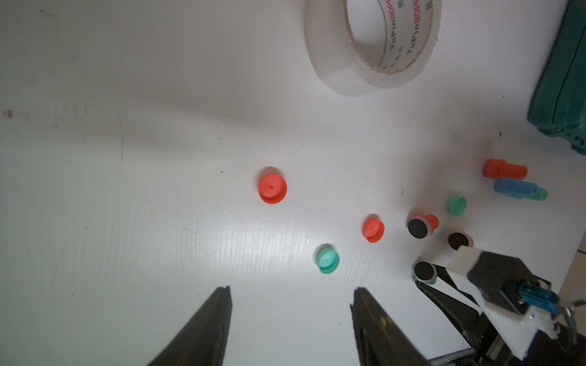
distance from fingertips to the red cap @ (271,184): 105mm
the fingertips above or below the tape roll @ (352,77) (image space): below
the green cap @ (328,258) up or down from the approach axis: down
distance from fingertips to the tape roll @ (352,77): 146mm
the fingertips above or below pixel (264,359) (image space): above
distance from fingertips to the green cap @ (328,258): 141mm
